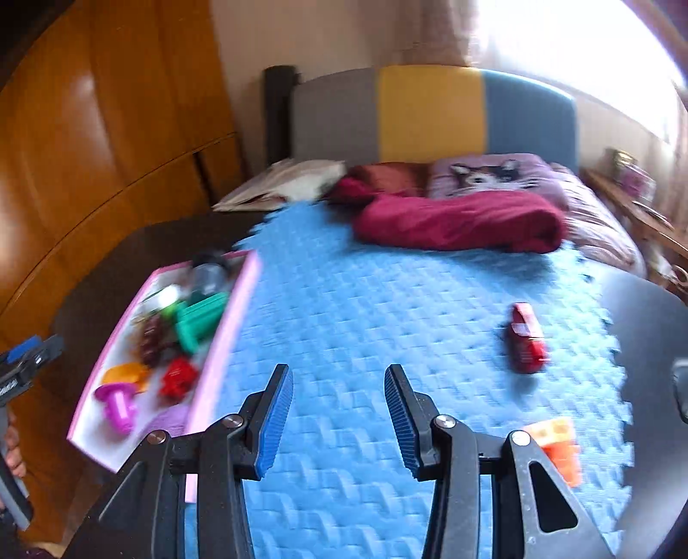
### How far back from the lens is the surface at 433,147, in meters? Roughly is fine. Format: JSON
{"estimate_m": 0.75}

### Which object, the surface at 461,202 or the surface at 305,497, has more distance to the camera? Format: JSON
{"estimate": "surface at 461,202"}

### If I drew a straight line from the surface at 433,147 to the surface at 508,219, how long would it be, in meters? Roughly is fine. Format: JSON
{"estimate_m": 0.64}

### How far is the surface at 461,202 away from the surface at 305,497, in meters? Roughly is fine. Format: JSON
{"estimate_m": 0.41}

### Distance of the surface at 508,219 from the lens, in meters? Roughly is fine. Format: JSON
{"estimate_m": 0.28}

